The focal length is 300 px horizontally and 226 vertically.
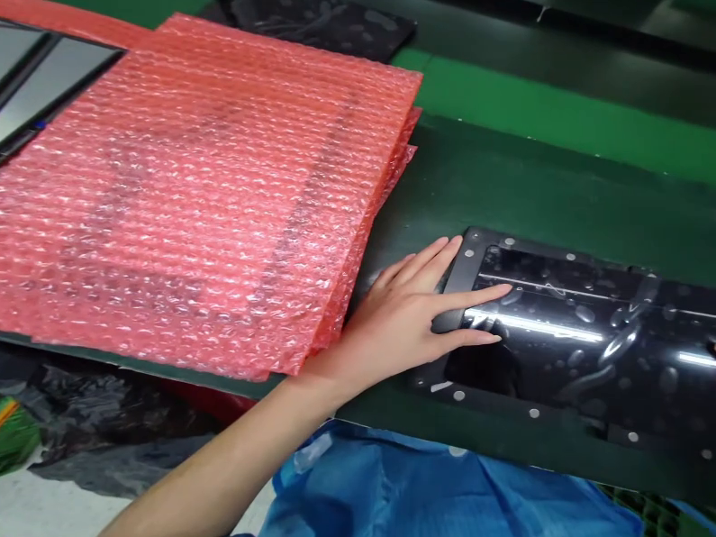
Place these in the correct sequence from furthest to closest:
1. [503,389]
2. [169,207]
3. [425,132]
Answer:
[425,132] → [503,389] → [169,207]

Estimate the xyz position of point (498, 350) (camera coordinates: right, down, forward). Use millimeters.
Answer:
(110, 86, 220)

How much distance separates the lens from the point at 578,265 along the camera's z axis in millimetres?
230

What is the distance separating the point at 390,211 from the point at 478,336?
171 mm

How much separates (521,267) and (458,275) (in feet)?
0.190

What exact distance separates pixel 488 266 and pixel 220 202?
20.5cm

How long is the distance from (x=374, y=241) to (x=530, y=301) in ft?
0.508

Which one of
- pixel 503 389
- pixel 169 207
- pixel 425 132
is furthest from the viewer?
pixel 425 132

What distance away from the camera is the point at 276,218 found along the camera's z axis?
18.9 cm

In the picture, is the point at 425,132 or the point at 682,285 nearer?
the point at 682,285

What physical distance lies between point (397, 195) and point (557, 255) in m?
0.171

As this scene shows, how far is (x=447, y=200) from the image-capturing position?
0.927 feet

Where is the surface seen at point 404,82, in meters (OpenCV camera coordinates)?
(0.035, -0.186, 0.216)

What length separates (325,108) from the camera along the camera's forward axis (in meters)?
0.210

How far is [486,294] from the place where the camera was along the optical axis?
227mm

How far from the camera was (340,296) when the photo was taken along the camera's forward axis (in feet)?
0.642

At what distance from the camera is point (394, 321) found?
0.682ft

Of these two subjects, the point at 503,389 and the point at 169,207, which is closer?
the point at 169,207

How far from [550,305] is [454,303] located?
0.287ft

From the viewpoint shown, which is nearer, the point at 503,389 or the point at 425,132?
the point at 503,389

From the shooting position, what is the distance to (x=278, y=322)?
172mm

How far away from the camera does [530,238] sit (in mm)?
260

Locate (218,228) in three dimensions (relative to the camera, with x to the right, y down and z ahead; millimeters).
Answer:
(-75, -30, 189)
